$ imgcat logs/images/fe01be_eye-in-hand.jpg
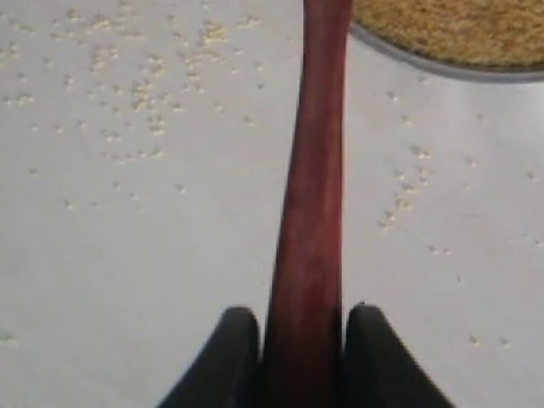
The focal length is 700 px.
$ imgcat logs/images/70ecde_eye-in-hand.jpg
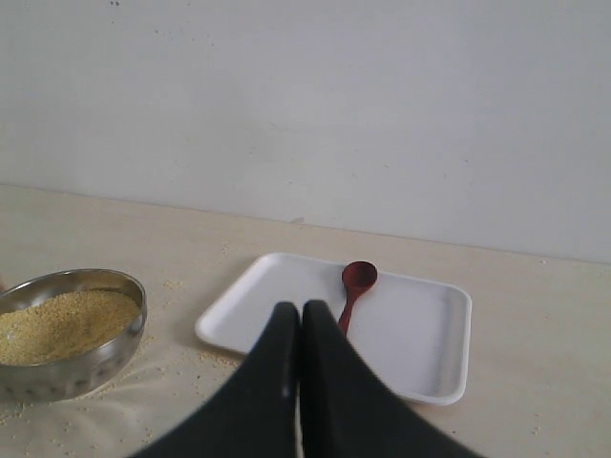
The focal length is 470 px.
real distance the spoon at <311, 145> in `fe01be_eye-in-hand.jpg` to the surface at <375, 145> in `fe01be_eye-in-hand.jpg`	13.0 cm
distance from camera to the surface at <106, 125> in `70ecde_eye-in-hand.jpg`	78.4 cm
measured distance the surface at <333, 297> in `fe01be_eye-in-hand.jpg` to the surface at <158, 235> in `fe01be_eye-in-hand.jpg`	15.6 cm
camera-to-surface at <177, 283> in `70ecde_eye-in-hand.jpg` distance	57.8 cm
